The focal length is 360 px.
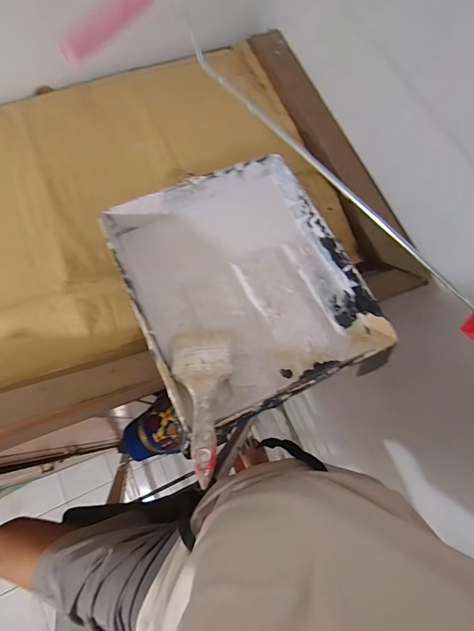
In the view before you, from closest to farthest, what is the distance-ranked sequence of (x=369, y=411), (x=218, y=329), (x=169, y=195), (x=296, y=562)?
(x=296, y=562) < (x=218, y=329) < (x=169, y=195) < (x=369, y=411)

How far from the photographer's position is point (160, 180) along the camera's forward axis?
61.4 centimetres

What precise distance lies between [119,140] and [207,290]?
0.336 m

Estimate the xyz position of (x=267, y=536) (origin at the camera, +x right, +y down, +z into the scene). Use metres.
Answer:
(0.028, 0.208, 0.336)

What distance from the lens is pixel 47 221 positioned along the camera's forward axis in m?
0.568

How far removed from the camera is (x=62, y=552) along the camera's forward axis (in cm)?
50.6

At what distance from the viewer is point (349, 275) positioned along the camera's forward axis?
1.643 ft

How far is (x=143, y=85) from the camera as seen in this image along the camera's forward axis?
2.125 ft

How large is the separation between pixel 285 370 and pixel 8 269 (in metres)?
0.438

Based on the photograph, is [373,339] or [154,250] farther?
[154,250]

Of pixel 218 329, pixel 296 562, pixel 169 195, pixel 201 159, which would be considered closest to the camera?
pixel 296 562

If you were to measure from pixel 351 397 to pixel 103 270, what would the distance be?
83.7 centimetres

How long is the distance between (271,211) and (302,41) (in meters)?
0.317

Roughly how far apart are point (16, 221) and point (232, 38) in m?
0.600

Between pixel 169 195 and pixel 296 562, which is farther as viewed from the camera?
pixel 169 195

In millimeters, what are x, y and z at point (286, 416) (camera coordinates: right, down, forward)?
(339, 697, 2456)

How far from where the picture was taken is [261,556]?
1.051 feet

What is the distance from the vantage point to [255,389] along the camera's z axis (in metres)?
0.452

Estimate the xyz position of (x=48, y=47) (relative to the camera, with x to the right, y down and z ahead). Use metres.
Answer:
(-0.523, -0.746, 0.992)

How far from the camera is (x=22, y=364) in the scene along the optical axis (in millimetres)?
509

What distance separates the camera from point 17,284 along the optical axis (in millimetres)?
528

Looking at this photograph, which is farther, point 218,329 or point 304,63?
point 304,63

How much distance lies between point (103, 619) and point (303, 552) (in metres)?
0.342
